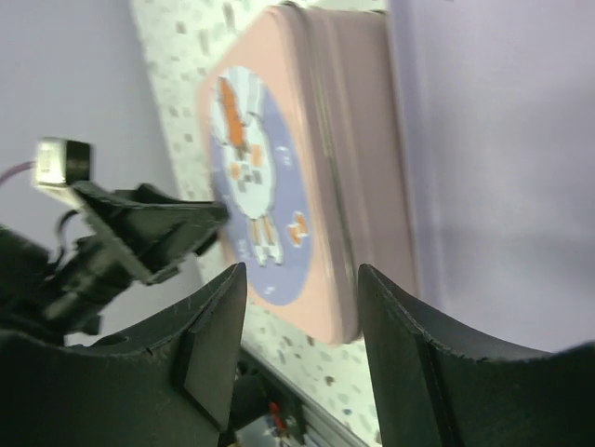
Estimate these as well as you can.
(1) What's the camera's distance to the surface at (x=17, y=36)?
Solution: 56.8 cm
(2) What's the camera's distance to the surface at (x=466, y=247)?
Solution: 19.5 cm
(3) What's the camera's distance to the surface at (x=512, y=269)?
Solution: 17.7 cm
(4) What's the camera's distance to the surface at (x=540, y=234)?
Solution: 16.2 cm
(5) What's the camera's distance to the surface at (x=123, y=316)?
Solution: 69.4 cm
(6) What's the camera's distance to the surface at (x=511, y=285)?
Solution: 18.0 cm
